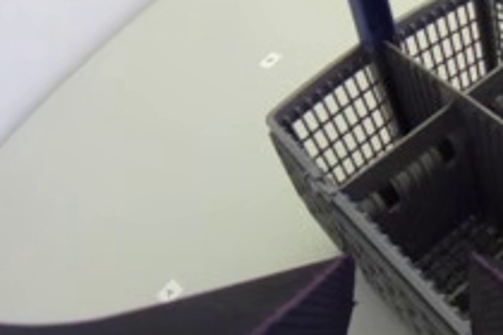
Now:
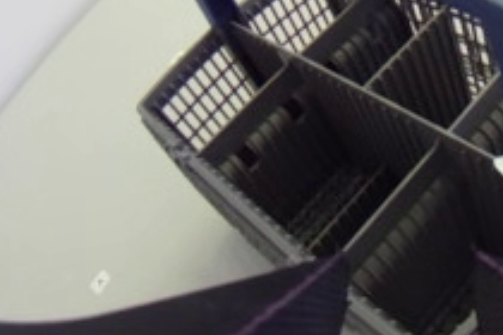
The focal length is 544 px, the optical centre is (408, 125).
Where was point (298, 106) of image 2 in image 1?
[451, 148]
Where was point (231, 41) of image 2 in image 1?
[379, 62]
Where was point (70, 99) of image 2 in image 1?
[140, 86]
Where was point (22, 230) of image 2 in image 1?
[76, 221]
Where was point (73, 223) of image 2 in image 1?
[138, 223]
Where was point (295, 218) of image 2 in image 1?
[419, 258]
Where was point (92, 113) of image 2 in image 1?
[165, 105]
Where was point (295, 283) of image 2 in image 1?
on the gripper
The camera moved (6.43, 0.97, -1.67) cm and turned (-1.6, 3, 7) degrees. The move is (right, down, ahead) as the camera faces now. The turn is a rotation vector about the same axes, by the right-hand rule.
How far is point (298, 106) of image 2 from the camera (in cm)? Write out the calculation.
Match in image 1: (451, 148)
Lens distortion: small
With the camera's turn undone = (451, 148) rotated by (1.6, -3, -7) degrees = (424, 129)
Disparity in x = 424 - 298 = 126 px
Pixels from centre = 424 - 408 = 16 px
Depth = (focal length * move right - pixels from centre * move ahead) / disparity = (544 * 6.43 - 16 * (-1.67)) / 126 = (3497.92 - (-26.72)) / 126 = 3524.64 / 126 = 28.0 cm
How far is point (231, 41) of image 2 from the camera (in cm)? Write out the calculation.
Match in image 1: (379, 62)
Lens distortion: too large to triangulate
Depth by eye ≈ 29.8 cm
